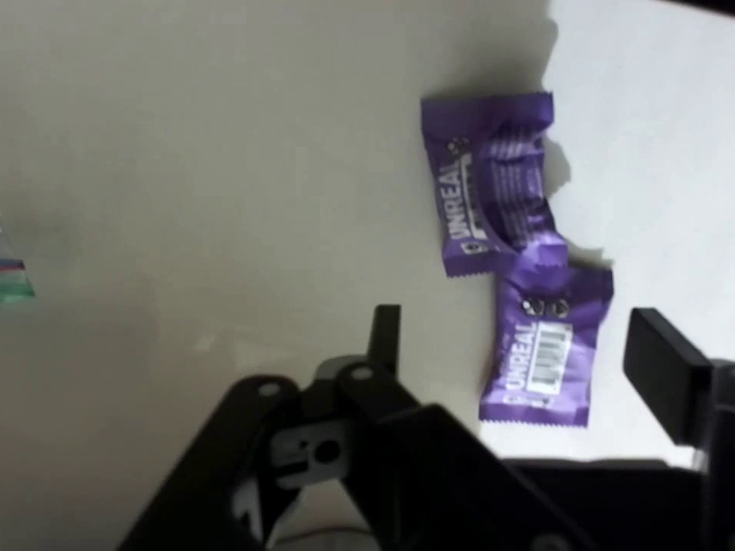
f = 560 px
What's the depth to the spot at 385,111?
20.8 cm

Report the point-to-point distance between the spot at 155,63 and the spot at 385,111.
8.4 cm

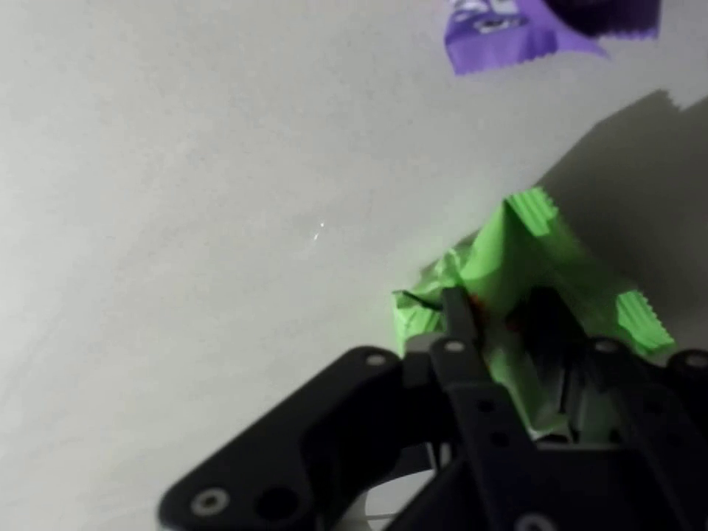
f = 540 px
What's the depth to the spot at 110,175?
17.1 cm

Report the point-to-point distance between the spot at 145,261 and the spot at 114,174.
3.5 cm

